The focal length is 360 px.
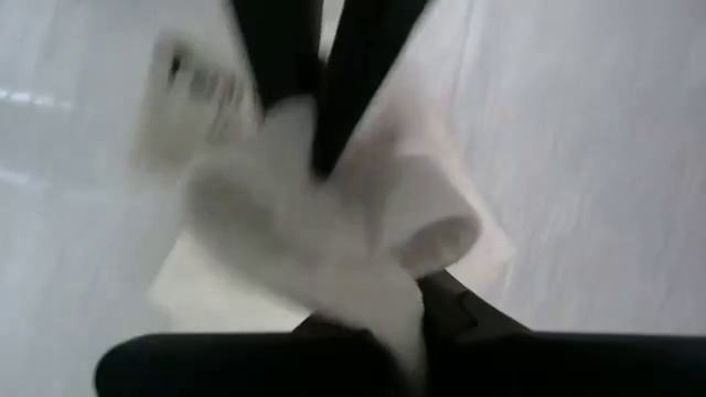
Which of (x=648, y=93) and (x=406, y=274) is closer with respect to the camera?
(x=406, y=274)

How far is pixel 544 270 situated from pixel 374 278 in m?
0.15

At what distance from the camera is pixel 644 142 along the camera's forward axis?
0.20 metres

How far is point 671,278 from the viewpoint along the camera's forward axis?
196mm

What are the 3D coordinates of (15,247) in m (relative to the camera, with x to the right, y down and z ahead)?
(-0.160, 0.022, 0.167)

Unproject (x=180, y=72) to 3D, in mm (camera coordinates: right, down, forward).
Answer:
(-89, -64, 178)

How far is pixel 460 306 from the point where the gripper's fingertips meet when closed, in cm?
4.3

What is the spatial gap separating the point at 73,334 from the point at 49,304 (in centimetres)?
1.8

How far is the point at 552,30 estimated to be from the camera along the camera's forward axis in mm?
199

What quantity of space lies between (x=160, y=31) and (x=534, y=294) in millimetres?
235

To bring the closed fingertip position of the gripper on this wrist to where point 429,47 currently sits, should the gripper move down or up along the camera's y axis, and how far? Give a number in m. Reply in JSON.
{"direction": "up", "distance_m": 0.100}

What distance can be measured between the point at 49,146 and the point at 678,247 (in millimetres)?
333

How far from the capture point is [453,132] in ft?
0.62

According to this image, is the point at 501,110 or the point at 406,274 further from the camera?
the point at 501,110

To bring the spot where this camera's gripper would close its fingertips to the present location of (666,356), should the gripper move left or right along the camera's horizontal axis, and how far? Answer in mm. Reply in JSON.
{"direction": "right", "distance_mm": 20}

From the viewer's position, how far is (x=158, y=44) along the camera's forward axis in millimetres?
178

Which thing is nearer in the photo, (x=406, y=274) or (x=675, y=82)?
(x=406, y=274)

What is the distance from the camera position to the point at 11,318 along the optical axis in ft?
0.54

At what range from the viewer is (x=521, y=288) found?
0.617 feet

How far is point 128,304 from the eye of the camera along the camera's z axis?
0.17 metres

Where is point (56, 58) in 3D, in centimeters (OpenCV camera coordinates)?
(-14.7, -6.9, 17.3)

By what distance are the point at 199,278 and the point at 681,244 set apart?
0.26 meters

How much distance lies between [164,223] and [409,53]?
5.97 inches

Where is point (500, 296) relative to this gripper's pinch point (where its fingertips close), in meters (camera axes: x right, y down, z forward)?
(0.064, 0.032, 0.078)

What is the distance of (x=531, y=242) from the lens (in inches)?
7.48
